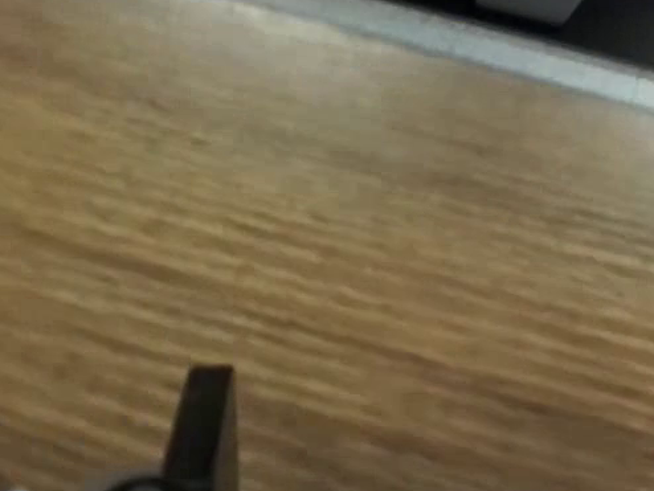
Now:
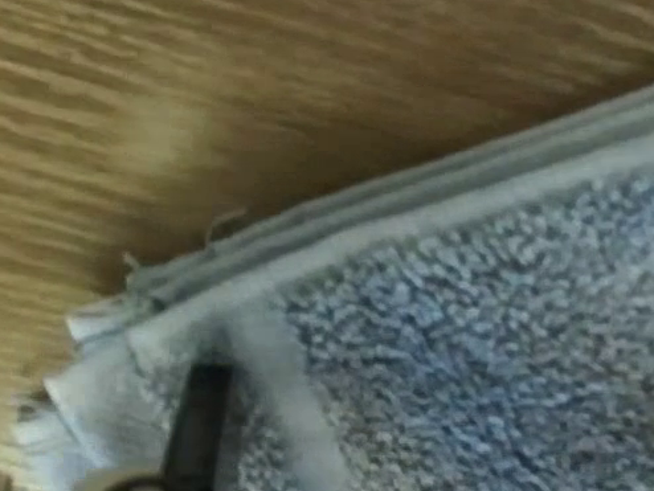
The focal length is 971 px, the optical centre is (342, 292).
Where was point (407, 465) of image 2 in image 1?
out of view
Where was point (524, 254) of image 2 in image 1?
out of view
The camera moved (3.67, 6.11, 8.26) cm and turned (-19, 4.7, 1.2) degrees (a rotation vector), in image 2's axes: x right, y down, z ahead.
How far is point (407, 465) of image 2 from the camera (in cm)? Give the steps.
In image 1: out of view, so can't triangulate
Estimated depth ≈ 16.8 cm
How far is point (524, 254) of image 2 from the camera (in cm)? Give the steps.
In image 1: out of view, so can't triangulate
Estimated depth ≈ 15.4 cm
